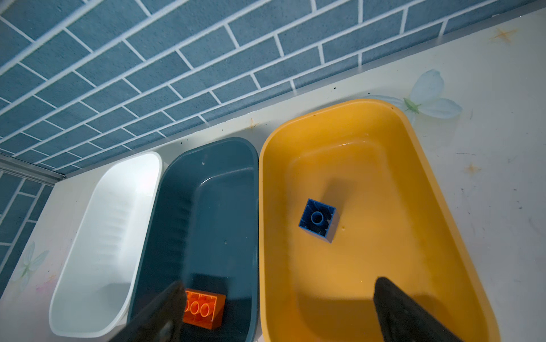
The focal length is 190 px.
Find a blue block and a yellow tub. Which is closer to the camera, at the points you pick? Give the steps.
Blue block: at (319, 221), depth ≈ 21.7 cm
Yellow tub: at (344, 157), depth ≈ 26.6 cm
Depths: 21.7 < 26.6
Closer to the camera: blue block
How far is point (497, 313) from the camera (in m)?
0.165
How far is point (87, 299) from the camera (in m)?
0.288
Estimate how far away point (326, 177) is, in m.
0.265
